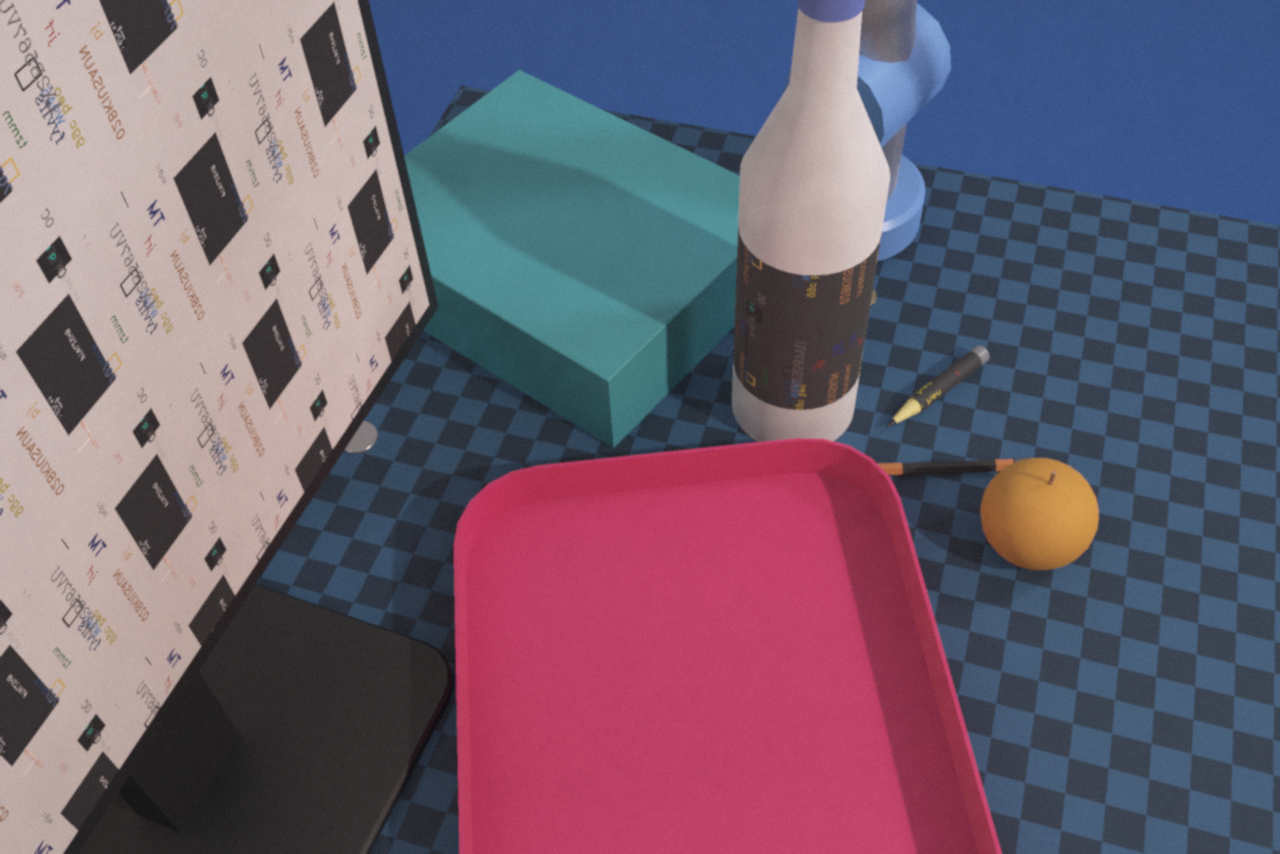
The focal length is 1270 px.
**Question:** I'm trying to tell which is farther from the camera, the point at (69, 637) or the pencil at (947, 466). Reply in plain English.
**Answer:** The pencil at (947, 466), it's more distant.

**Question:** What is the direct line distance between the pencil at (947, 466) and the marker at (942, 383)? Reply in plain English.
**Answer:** It comes to 0.061 m.

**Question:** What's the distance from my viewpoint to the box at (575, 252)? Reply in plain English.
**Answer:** Its depth is about 0.793 m.

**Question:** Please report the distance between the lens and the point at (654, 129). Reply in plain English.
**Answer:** About 0.965 m.

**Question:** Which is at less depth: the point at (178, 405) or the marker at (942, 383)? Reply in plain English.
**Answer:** Pretty sure it's the point at (178, 405).

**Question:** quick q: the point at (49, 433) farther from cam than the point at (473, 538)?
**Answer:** no

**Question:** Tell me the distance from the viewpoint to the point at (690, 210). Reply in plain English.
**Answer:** I'd say 0.813 m.

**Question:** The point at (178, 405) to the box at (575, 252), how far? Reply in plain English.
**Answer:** Around 0.330 m, point to point.

